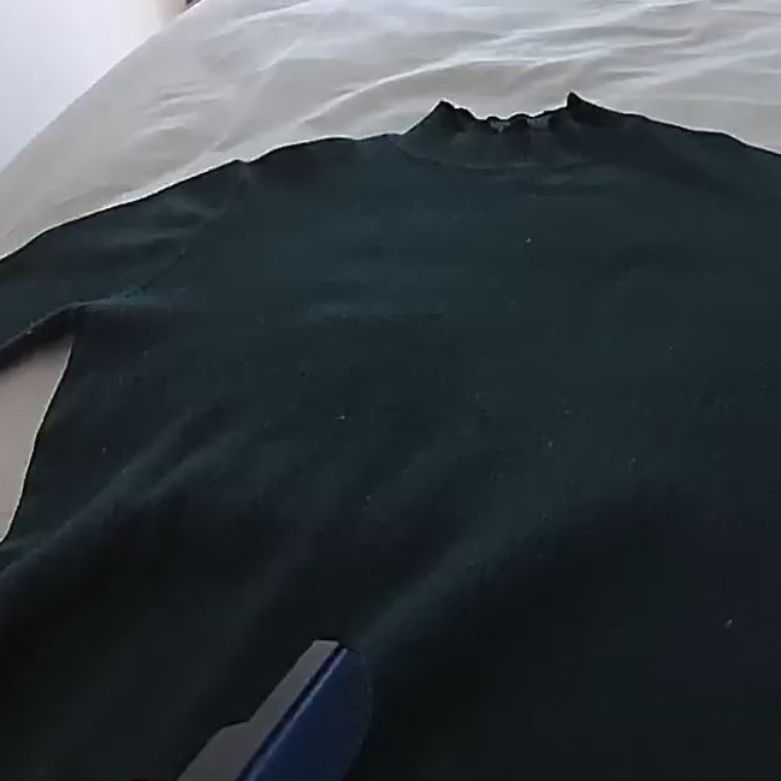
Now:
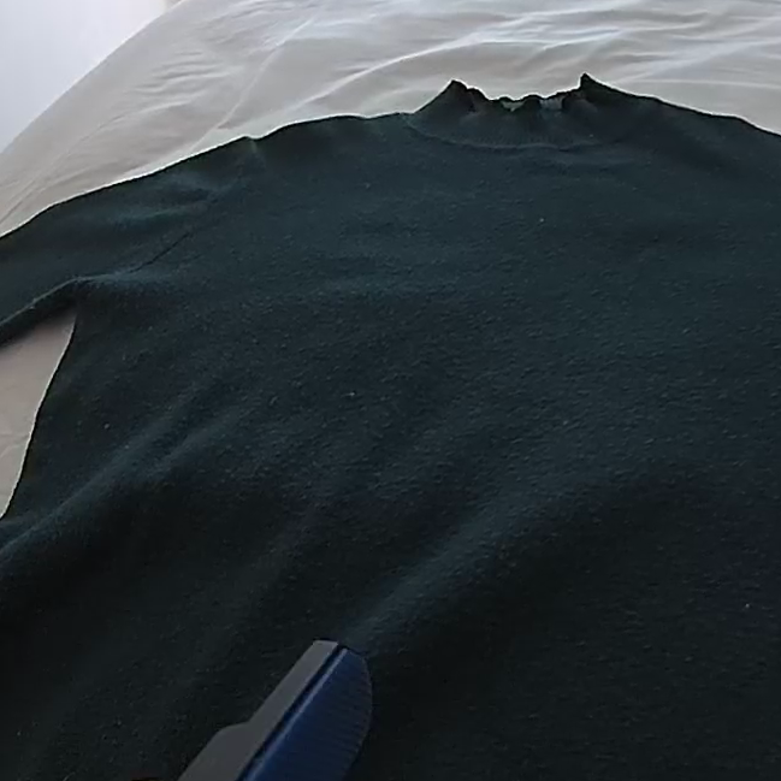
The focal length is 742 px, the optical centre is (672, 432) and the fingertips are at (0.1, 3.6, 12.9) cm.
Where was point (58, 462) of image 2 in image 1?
[57, 486]
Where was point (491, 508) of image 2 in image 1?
[479, 531]
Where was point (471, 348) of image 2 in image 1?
[458, 371]
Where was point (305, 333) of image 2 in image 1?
[296, 358]
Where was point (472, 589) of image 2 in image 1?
[461, 610]
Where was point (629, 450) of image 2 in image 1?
[614, 471]
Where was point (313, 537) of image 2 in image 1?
[307, 560]
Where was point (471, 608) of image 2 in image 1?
[460, 629]
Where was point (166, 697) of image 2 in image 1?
[167, 715]
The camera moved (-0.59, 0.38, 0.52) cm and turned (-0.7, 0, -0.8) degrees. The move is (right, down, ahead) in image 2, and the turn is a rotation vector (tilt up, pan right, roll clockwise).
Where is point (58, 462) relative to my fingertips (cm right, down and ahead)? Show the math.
Same point in image 1: (57, 486)
Lens distortion: too large to triangulate
Depth: about 21.8 cm
Right of the camera: about -24.3 cm
Down from the camera: about 1.2 cm
From the fingertips = (right, down, depth) - fingertips = (-24.3, 1.2, 21.8) - (0.1, 3.6, 12.9) = (-24.4, -2.4, 8.9) cm
Between the fingers? no
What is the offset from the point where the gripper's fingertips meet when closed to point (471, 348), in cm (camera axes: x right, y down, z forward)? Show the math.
Same point in image 1: (458, 371)
Lens distortion: small
With the camera's turn undone = (458, 371) rotated by (0.7, 0, 0.8) degrees = (459, 359)
Parallax in x = 459 - 471 = -12 px
Pixels from centre = 459 - 672 = -213 px
Depth = (focal length * move right - pixels from centre * move ahead) / parallax = (742 * (-0.59) - (-213) * 0.52) / (-12) = (-437.78 - (-110.76)) / (-12) = -327.02 / (-12) = 27.3 cm
Right of the camera: about -7.6 cm
Down from the camera: about -3.2 cm
From the fingertips = (right, down, depth) - fingertips = (-7.6, -3.2, 27.3) - (0.1, 3.6, 12.9) = (-7.7, -6.8, 14.4) cm
Between the fingers? no
